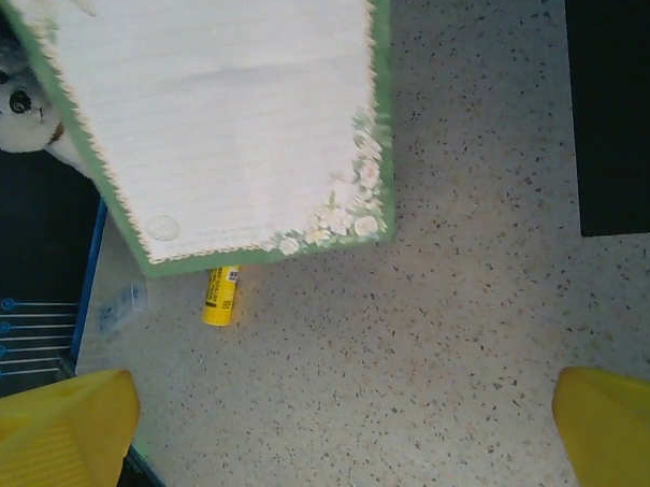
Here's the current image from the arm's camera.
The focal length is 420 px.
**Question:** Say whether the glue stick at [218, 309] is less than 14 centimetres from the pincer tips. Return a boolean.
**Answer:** false

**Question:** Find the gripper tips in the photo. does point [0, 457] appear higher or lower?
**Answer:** lower

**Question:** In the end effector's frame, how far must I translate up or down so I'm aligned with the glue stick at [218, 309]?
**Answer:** down by 15.6 centimetres

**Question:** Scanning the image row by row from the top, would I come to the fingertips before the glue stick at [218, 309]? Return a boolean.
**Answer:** false

